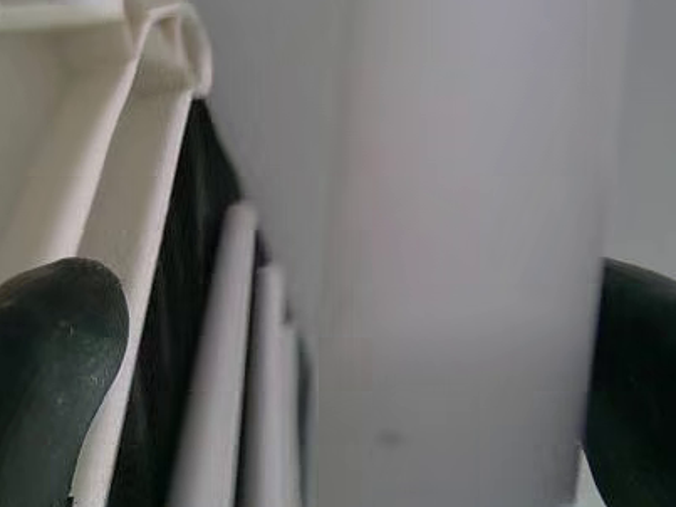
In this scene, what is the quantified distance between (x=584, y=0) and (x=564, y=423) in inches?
1.88

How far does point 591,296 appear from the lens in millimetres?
77

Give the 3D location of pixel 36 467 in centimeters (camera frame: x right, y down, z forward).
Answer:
(-3.0, 2.1, 6.4)

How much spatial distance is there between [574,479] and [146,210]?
293mm

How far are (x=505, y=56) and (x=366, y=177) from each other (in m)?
0.022

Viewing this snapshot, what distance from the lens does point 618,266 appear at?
0.270ft

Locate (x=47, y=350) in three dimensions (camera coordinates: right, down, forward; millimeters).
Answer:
(-31, 10, 69)

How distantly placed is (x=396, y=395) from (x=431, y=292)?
12 mm

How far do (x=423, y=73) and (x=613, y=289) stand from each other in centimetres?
3.2

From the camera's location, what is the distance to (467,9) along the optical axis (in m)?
0.079

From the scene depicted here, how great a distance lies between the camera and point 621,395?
0.074 m

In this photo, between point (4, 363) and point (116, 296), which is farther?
point (116, 296)

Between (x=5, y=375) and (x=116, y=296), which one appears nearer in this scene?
(x=5, y=375)

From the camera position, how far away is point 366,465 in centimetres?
7.4

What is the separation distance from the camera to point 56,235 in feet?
0.843

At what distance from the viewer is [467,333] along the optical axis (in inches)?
2.90

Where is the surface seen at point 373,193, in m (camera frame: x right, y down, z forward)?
(0.004, -0.006, 0.074)

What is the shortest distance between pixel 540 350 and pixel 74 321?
0.052 meters

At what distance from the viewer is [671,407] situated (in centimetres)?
7.0

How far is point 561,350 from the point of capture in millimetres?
76
